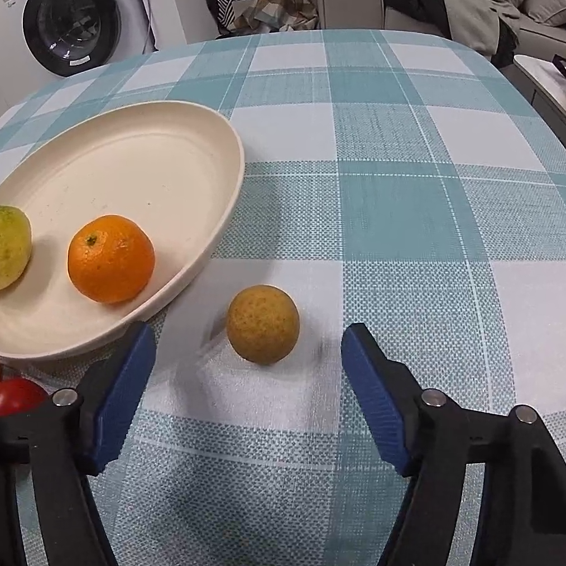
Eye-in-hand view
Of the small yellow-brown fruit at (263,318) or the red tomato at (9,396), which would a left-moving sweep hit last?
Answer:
The red tomato
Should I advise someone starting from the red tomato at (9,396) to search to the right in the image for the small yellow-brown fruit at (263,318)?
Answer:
Yes
